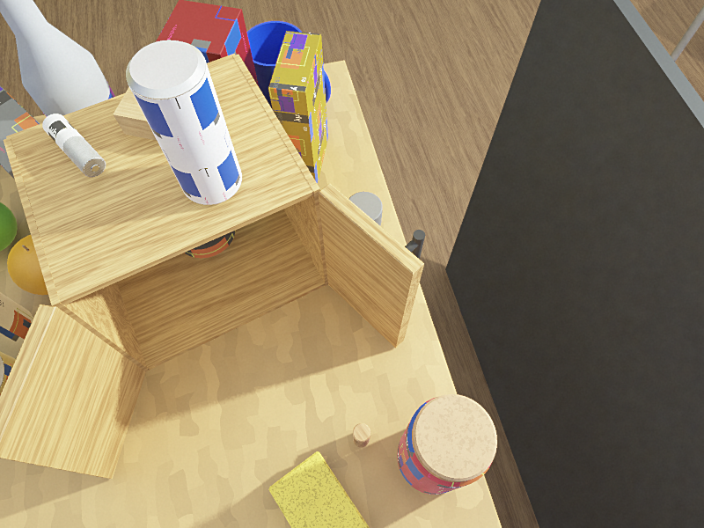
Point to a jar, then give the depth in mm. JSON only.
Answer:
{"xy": [446, 444], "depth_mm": 418}

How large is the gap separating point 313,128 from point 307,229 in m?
0.130

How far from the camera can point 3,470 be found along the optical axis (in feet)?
1.804

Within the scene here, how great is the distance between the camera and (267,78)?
2.209ft

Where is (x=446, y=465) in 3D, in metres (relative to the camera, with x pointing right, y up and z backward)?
(0.074, -0.158, -0.412)

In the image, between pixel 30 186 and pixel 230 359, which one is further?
pixel 230 359

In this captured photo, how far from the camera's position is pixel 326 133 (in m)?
0.719

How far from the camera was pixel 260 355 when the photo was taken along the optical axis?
0.604 m

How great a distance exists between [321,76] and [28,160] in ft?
1.069

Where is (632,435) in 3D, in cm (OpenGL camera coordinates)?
(44.9, -27.4, -83.7)

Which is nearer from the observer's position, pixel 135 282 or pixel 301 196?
pixel 301 196

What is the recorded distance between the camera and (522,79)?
0.932 m

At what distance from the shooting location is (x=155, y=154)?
0.480 m

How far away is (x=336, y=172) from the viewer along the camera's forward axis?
2.358ft

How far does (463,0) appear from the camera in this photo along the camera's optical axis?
2.263 m

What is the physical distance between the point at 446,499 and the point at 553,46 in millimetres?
678

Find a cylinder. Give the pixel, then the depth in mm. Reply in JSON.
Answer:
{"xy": [361, 435], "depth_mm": 521}

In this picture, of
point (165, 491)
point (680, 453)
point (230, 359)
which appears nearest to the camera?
point (165, 491)

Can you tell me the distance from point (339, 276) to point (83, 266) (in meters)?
0.258
